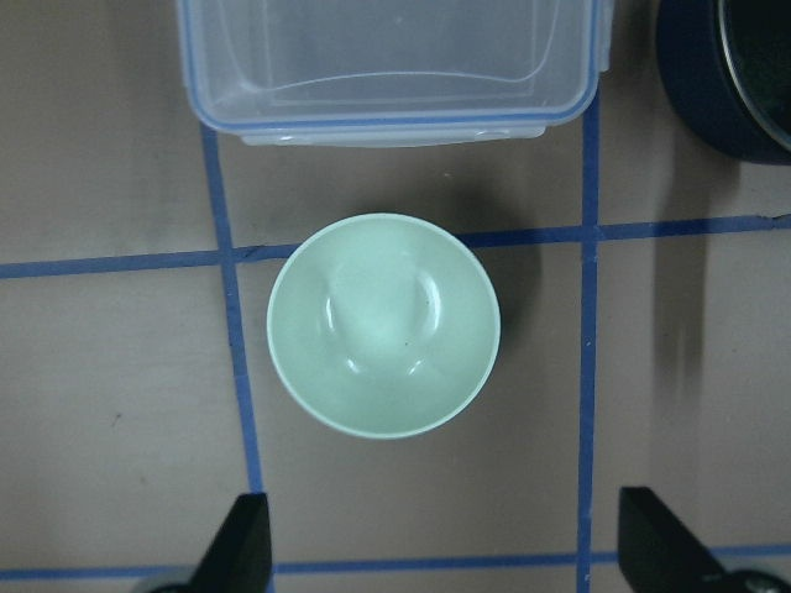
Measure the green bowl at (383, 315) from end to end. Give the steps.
Actual span ~ 13.4 cm
Edge pixels: (267, 326), (499, 326)
Span in the image = 499 - 267 = 232 px
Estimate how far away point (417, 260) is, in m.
0.365
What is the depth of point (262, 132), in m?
0.288
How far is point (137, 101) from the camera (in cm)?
36.0
